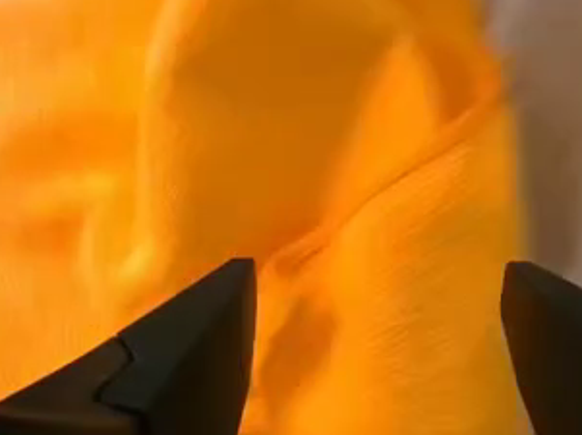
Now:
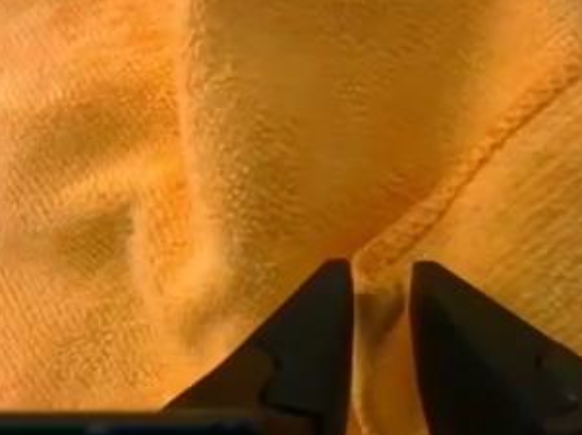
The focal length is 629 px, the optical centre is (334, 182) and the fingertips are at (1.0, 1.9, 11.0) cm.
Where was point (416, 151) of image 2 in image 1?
[311, 194]
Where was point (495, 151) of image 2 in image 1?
[366, 204]
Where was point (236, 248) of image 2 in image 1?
[168, 249]
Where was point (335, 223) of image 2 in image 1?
[247, 237]
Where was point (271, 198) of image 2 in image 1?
[200, 216]
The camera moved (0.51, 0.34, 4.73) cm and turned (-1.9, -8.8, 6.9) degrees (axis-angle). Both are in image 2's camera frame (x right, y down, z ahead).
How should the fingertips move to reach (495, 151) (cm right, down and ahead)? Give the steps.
Same point in image 1: (366, 204)
Lens distortion: small
Corrected for the turn = (366, 204) rotated by (1.9, 8.8, -6.9) degrees = (465, 173)
Parallax in x = 465 - 495 = -30 px
Pixels from centre = 465 - 334 = 131 px
Depth = (focal length · move right - pixels from centre · move ahead) / parallax = (629 · 0.51 - 131 · 4.73) / (-30) = (320.79 - 619.63) / (-30) = -298.84 / (-30) = 10.0 cm
Right of the camera = (x - centre x) · depth / focal length = (495 - 334) · 10.0 / 629 = 2.6 cm
Down from the camera = (y - centre y) · depth / focal length = (151 - 182) · 10.0 / 629 = -0.5 cm
Offset = (right, down, depth) - fingertips = (2.6, -0.5, 10.0) - (1.0, 1.9, 11.0) = (1.6, -2.4, -1.0) cm
Would the fingertips close on that exact spot? no
